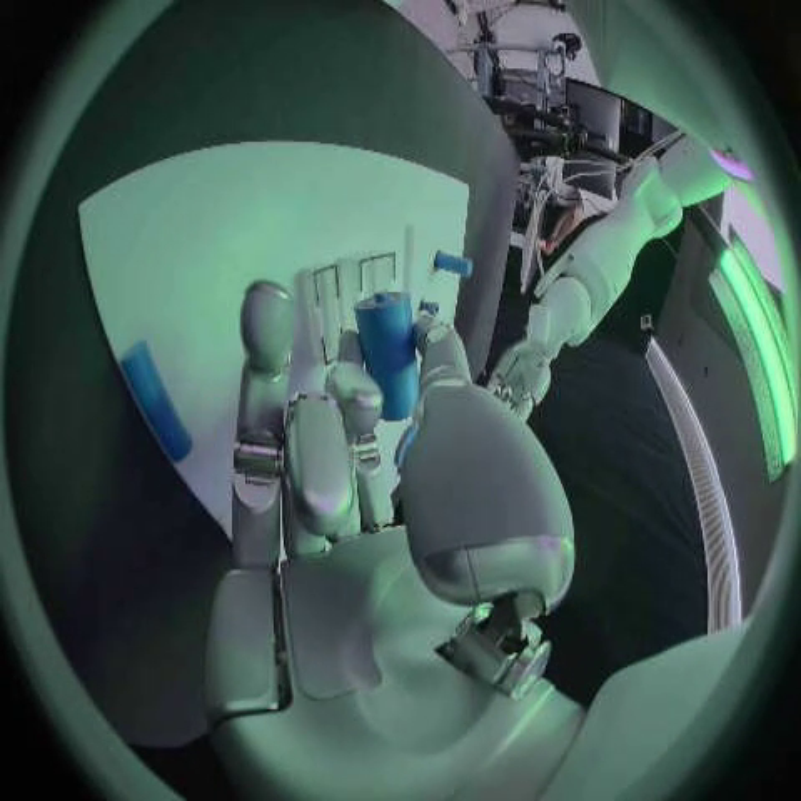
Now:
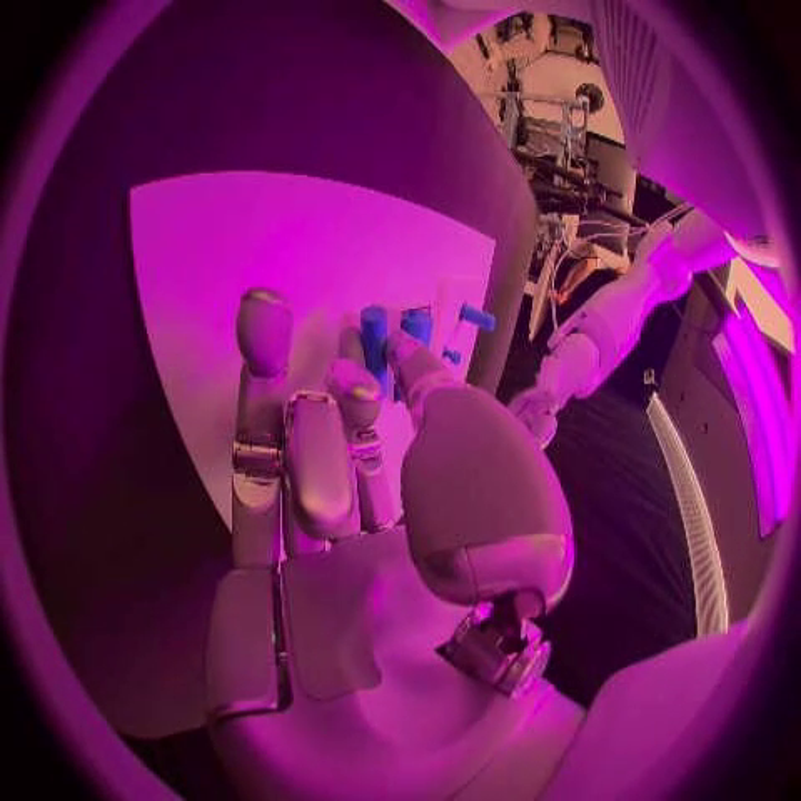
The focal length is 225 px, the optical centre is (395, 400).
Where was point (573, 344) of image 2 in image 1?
[562, 290]
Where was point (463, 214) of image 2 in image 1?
[427, 158]
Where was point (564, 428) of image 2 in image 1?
[560, 377]
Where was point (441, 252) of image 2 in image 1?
[405, 199]
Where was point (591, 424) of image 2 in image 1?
[587, 373]
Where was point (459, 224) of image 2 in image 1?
[424, 169]
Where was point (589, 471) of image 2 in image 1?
[588, 420]
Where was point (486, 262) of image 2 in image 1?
[461, 209]
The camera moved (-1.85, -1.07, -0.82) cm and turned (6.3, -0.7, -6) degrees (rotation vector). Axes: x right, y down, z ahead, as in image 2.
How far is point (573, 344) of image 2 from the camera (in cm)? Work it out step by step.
Match in image 1: (562, 290)
Lens distortion: too large to triangulate
Depth by eye ≈ 32.0 cm
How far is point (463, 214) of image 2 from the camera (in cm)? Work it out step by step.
Match in image 1: (427, 158)
Lens distortion: too large to triangulate
Depth by eye ≈ 20.6 cm
